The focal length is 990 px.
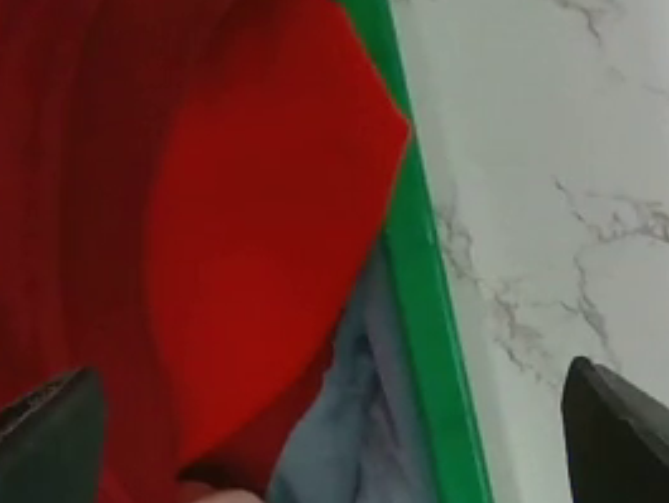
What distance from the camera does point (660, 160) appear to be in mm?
274

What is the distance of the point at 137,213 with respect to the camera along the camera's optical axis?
0.20 meters

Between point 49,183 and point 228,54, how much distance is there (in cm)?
4.4

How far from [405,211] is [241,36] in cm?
5.5

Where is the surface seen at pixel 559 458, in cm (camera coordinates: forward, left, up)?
(28.8, -6.5, -6.0)

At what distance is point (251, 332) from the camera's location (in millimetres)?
233

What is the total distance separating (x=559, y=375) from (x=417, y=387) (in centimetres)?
6.8

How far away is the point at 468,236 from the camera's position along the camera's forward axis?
0.28 metres

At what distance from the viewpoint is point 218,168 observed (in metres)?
0.20

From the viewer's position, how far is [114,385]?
0.690ft

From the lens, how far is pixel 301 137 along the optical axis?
20.2 centimetres

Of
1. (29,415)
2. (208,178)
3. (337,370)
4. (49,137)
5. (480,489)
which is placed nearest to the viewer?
(29,415)

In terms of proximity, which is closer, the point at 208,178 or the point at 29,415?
the point at 29,415

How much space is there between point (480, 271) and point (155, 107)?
12.4cm

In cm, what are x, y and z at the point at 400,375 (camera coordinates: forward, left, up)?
(24.1, -1.6, -3.0)

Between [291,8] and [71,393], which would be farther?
[291,8]

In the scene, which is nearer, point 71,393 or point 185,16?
point 71,393

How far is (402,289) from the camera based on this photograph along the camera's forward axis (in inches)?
8.98

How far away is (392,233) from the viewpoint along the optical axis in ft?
0.74

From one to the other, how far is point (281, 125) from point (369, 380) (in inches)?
3.58

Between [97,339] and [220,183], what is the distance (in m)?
0.04

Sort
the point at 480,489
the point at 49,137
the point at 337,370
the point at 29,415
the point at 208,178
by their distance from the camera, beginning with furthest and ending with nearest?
the point at 337,370
the point at 480,489
the point at 208,178
the point at 49,137
the point at 29,415

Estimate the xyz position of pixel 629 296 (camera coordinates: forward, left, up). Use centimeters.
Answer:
(28.0, -8.4, -1.3)
